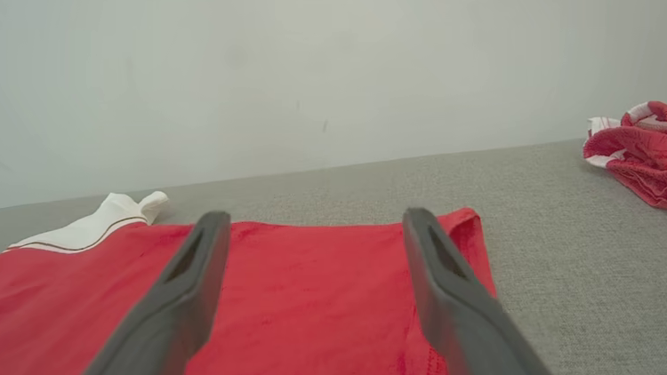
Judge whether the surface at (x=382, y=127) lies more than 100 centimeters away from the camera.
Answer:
no
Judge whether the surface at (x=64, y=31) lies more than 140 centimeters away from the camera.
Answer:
no
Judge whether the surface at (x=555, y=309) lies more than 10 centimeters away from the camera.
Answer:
yes
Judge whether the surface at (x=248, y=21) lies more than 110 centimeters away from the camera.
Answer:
no
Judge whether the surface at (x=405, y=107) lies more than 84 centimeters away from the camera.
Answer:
no
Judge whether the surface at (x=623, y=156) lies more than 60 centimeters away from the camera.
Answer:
no
